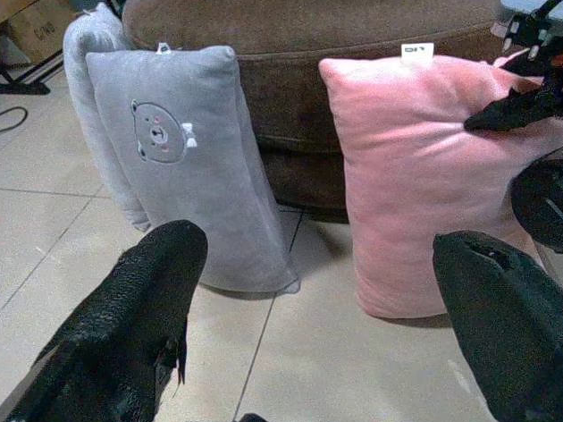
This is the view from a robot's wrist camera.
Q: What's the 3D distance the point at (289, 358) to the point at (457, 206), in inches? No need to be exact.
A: 14 inches
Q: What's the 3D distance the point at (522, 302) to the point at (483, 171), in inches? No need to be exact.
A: 13 inches
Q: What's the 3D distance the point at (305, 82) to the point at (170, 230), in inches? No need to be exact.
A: 16 inches
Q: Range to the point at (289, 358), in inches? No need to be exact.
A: 23 inches
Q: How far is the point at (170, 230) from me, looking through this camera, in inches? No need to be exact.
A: 3 inches
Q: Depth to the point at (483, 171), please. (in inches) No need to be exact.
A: 14 inches
